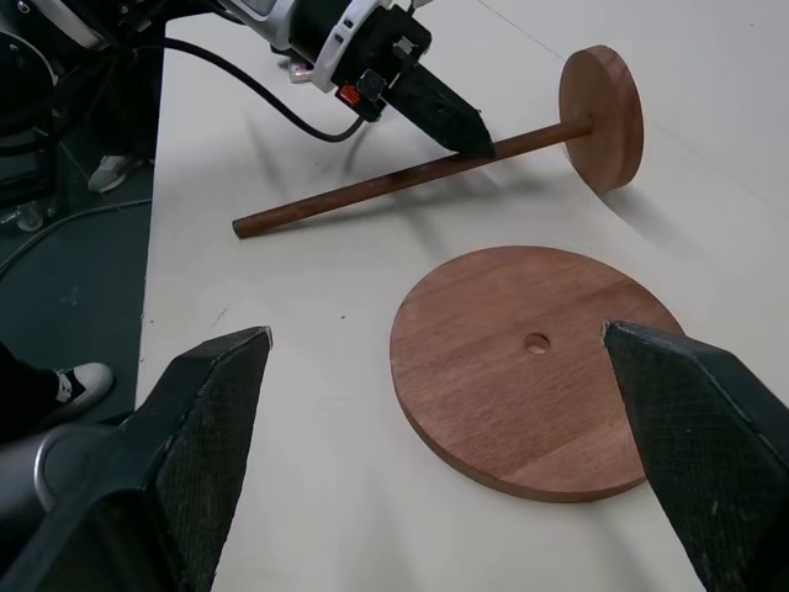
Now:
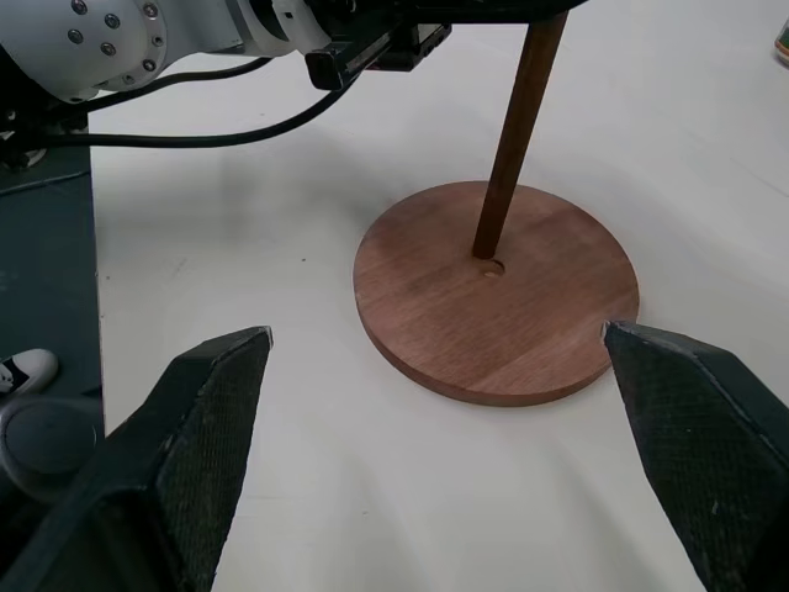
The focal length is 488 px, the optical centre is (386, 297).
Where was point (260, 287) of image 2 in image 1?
[296, 344]
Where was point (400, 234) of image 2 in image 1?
[442, 299]
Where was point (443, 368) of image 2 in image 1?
[476, 451]
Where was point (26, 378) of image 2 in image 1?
[83, 390]
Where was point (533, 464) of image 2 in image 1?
[569, 572]
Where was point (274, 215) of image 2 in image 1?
[317, 268]
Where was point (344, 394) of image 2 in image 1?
[370, 468]
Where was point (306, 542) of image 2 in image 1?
out of view
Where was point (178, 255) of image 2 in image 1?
[220, 304]
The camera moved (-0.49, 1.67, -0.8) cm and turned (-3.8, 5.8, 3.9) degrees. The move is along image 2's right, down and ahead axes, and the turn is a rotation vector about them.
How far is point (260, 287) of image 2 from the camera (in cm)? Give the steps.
Match in image 1: (296, 344)
Lens distortion: small
Without the rotation = (296, 344) rotated by (3.8, -5.8, -3.9) degrees = (247, 320)
Shift in y = 320 - 287 = 33 px
Pixels from centre = 320 - 297 = 23 px
Depth = (focal length * move down - pixels from centre * move ahead) / shift = (488 * 1.67 - 23 * (-0.8)) / 33 = (814.96 - (-18.4)) / 33 = 833.36 / 33 = 25.3 cm
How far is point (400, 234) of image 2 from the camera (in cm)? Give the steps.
Match in image 1: (442, 299)
Lens distortion: small
Without the rotation = (442, 299) rotated by (3.8, -5.8, -3.9) degrees = (391, 265)
Shift in y = 265 - 234 = 31 px
Pixels from centre = 265 - 297 = -32 px
Depth = (focal length * move down - pixels from centre * move ahead) / shift = (488 * 1.67 - (-32) * (-0.8)) / 31 = (814.96 - 25.6) / 31 = 789.36 / 31 = 25.5 cm
